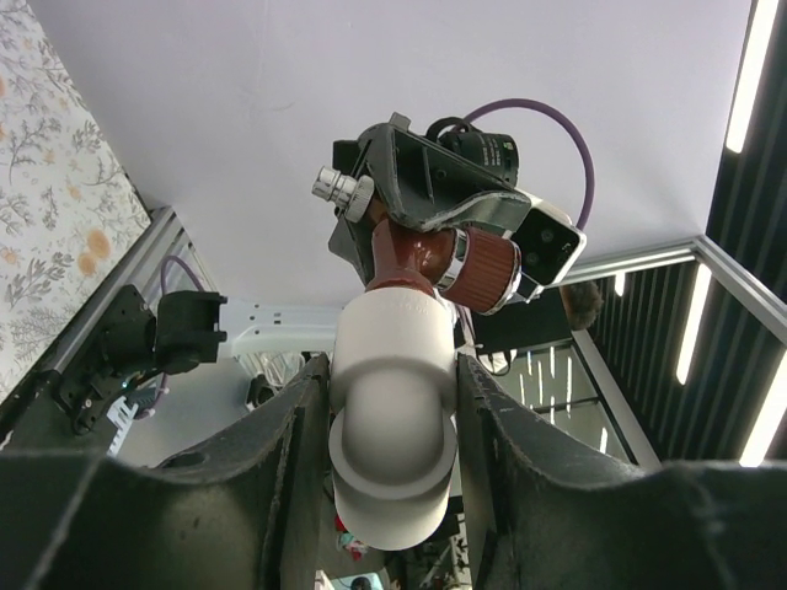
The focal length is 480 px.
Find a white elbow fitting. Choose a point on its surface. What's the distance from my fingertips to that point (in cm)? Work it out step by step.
Where the fingertips would meet: at (394, 360), depth ≈ 14.9 cm
White elbow fitting: at (391, 445), depth ≈ 11.7 cm
Ahead = object depth − fingertip depth = 11.7 − 14.9 = -3.2 cm
Right of the fingertips ≈ 0.0 cm
Down from the fingertips ≈ 1.7 cm
Distance = √(ahead² + right² + down²) = √((-3.2)² + 0.0² + 1.7²) = 3.6 cm
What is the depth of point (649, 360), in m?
3.798
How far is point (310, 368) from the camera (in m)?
0.126
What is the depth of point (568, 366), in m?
4.685
